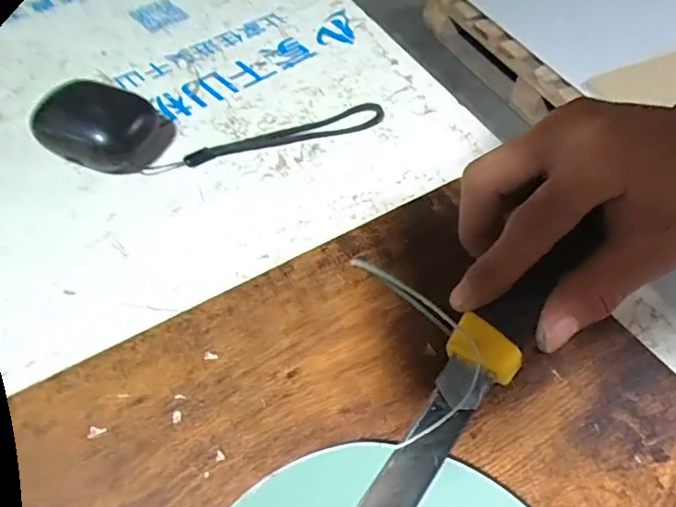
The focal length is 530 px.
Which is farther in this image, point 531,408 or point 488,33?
point 488,33

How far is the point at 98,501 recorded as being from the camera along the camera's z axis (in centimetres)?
19.5

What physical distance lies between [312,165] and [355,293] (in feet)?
0.305

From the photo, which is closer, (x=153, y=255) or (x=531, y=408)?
(x=531, y=408)

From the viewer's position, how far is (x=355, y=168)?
0.307 metres

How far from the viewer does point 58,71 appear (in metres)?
0.348

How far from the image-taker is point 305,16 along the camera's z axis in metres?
0.412

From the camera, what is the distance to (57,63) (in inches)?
13.72

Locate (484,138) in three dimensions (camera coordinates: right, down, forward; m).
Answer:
(0.091, -0.071, 0.330)

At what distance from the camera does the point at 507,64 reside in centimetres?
184.5

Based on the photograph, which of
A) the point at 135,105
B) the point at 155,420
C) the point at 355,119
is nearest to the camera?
the point at 155,420

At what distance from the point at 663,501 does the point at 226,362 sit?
7.17 inches

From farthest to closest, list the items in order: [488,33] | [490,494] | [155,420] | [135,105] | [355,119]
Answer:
[488,33]
[355,119]
[135,105]
[155,420]
[490,494]

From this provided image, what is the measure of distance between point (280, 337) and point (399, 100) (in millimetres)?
192

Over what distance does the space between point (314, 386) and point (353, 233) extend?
86 mm

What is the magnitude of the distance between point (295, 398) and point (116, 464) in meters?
0.072

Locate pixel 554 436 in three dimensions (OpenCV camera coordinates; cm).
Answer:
(8.9, 7.5, 21.7)

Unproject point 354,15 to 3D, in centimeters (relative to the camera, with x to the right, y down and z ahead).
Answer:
(1.2, -18.5, 41.1)

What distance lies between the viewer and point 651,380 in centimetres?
23.4

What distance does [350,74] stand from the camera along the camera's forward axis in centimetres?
36.4

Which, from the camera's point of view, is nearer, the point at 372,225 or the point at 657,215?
the point at 657,215

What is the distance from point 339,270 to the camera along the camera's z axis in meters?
0.260

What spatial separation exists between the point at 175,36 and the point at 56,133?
142mm
